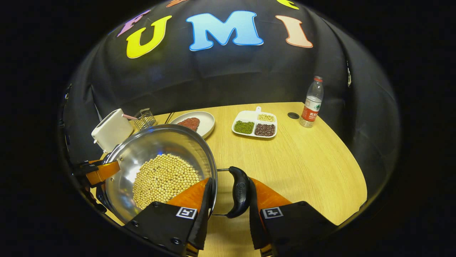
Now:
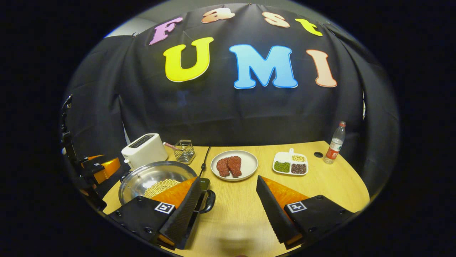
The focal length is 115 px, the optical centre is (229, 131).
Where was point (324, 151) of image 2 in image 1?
[300, 112]
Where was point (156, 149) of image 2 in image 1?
[118, 124]
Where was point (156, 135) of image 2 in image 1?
[119, 110]
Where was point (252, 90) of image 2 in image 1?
[210, 50]
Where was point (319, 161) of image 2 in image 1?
[294, 124]
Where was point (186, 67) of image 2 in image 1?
[143, 44]
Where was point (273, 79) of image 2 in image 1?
[233, 38]
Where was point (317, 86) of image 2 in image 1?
[288, 45]
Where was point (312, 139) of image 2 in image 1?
[287, 99]
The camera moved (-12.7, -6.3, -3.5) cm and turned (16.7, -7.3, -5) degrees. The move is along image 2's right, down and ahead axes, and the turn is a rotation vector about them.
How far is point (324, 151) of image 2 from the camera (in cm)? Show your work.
Match in image 1: (300, 112)
Lens distortion: too large to triangulate
Depth by eye: about 48.7 cm
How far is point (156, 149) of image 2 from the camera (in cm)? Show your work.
Match in image 1: (118, 124)
Lens distortion: too large to triangulate
Depth by eye: about 46.3 cm
